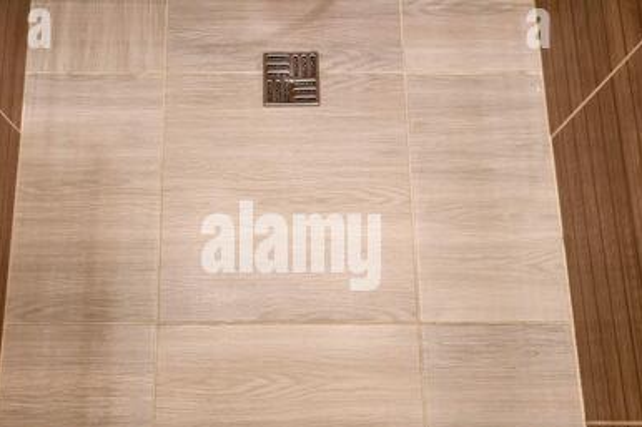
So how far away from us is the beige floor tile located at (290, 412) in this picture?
1.5m.
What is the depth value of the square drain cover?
1.6m.
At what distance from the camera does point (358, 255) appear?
1.6m.
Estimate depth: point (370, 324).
1.5m.
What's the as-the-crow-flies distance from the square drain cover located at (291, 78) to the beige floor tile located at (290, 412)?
0.6m.
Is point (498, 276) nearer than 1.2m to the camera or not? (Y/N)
N.
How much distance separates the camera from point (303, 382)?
1.5m.
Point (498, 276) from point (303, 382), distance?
0.4m.
